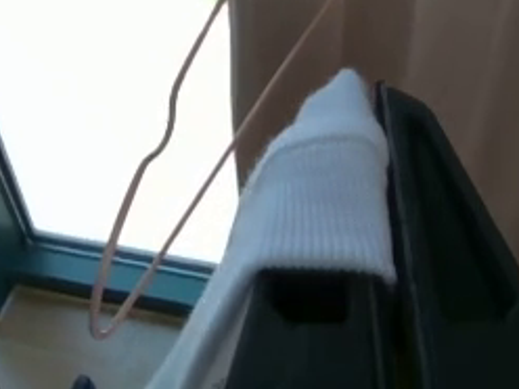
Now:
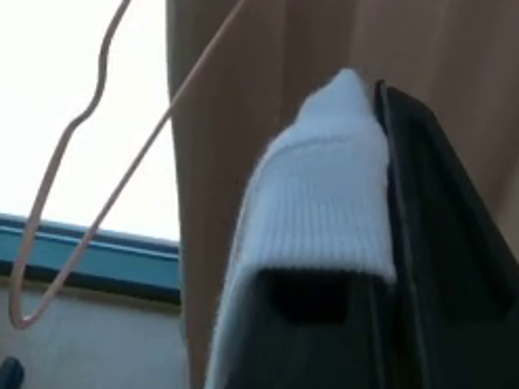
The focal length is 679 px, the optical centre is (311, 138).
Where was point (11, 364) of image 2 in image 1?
[83, 382]
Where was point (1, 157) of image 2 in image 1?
[78, 185]
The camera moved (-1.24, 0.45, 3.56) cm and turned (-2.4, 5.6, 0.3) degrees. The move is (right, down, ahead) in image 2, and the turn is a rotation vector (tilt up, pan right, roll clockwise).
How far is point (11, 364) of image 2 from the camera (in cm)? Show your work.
Same point in image 1: (83, 382)
Lens distortion: small
Corrected for the turn = (83, 382) rotated by (2.4, -5.6, -0.3) degrees = (12, 360)
Disparity in y = 360 - 364 = -4 px, too small to triangulate
Depth by eye ≈ 128.5 cm
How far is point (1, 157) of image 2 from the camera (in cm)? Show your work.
Same point in image 1: (78, 185)
Lens distortion: small
Corrected for the turn = (78, 185) rotated by (2.4, -5.6, -0.3) degrees = (2, 159)
Disparity in y = 159 - 157 = 2 px, too small to triangulate
Depth by eye ≈ 133.2 cm
